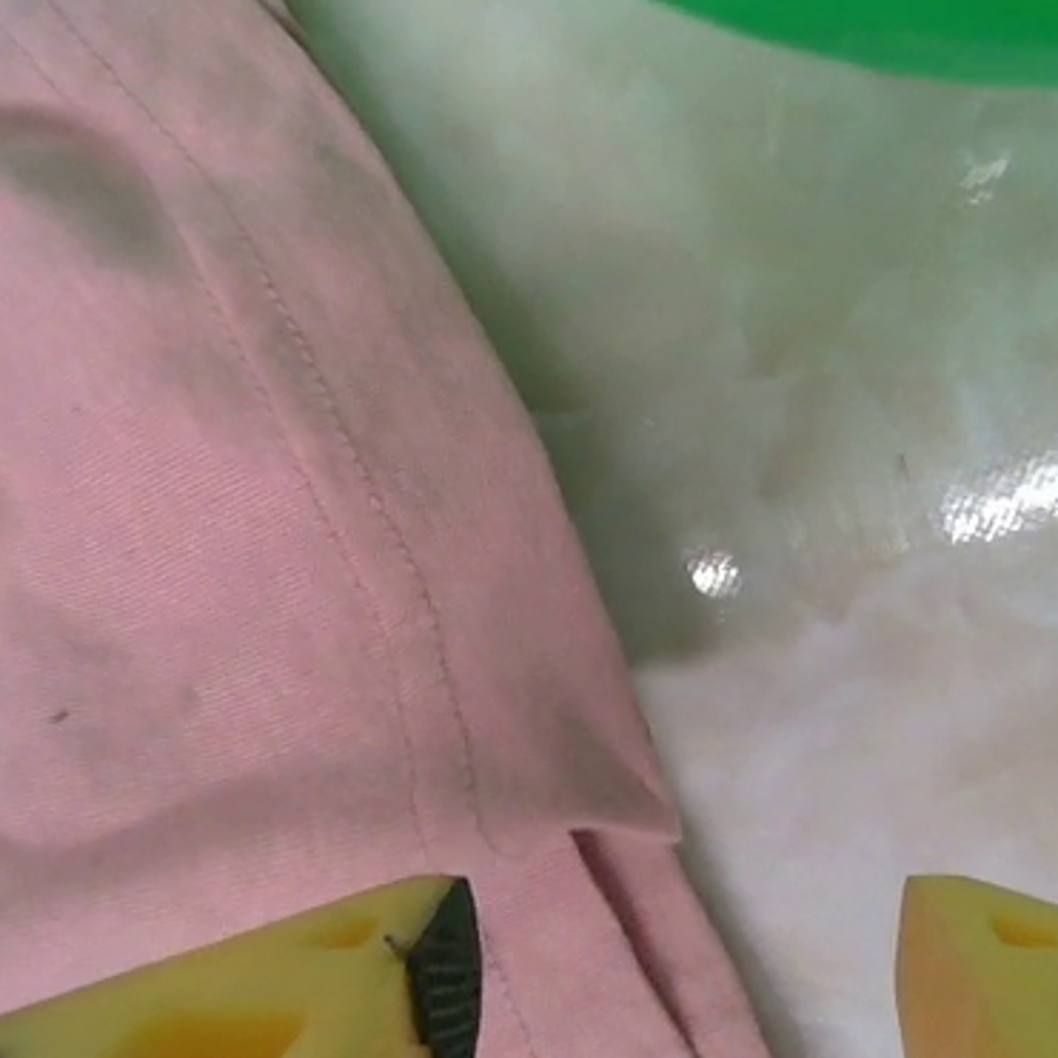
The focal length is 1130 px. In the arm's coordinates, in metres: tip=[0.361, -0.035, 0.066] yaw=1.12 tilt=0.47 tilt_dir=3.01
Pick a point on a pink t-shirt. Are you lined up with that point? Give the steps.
Pink t-shirt: at (81, 526)
Spot straight below the gripper: (750, 768)
Error right in the picture ≈ -0.081 m
Error up in the picture ≈ 0.033 m
Picture right, in the arm's axes = (cos(yaw), sin(yaw)) = (cos(1.12), sin(1.12)) = (0.436, 0.900)
Picture up, in the arm's axes = (-sin(yaw), cos(yaw)) = (-0.900, 0.436)
Move = error right · picture right + error up · picture up = -0.081 · (0.436, 0.900) + 0.033 · (-0.900, 0.436) = (-0.065, -0.059) m
Target = tip + move = (0.361, -0.035) + (-0.065, -0.059) = (0.296, -0.094) m
Length of the move = √((-0.065)² + (-0.059)²) = 0.088 m
Lined up (within 0.02 m)? 0.088 ≥ 0.02, so no
